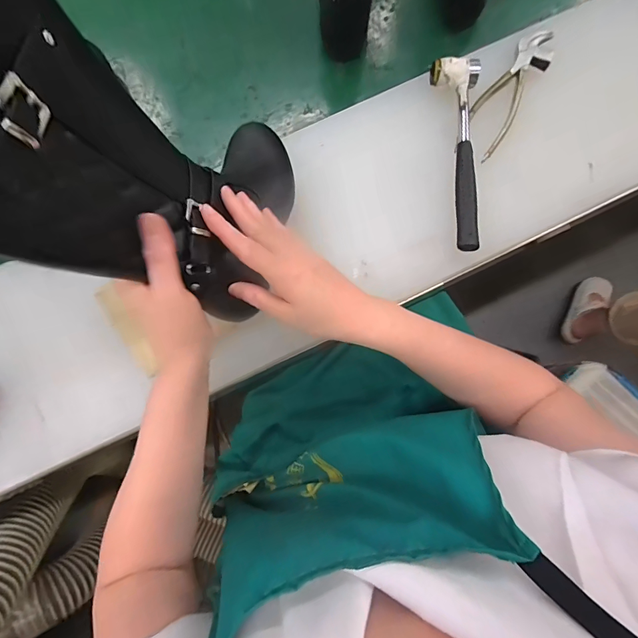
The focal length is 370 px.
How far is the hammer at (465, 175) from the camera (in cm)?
43.1
